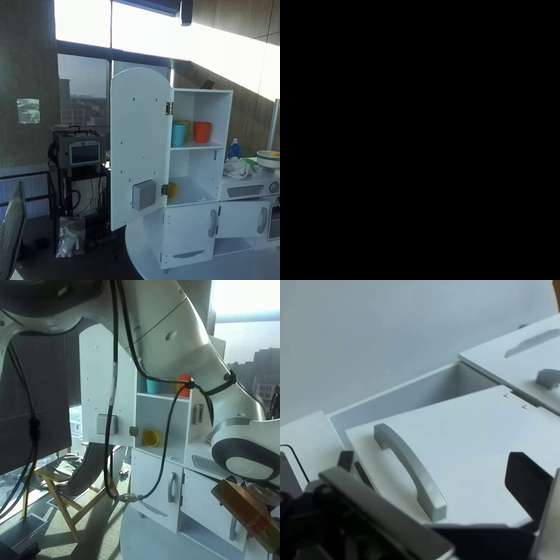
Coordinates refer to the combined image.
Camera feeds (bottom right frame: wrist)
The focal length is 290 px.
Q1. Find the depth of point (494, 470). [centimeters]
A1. 30.7cm

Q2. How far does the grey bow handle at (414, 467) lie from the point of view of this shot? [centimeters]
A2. 25.4cm

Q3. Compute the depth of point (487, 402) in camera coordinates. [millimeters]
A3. 398mm

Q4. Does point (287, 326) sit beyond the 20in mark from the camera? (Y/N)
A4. N

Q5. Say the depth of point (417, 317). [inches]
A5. 19.5in

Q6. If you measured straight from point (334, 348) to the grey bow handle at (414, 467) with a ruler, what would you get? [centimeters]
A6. 28.0cm

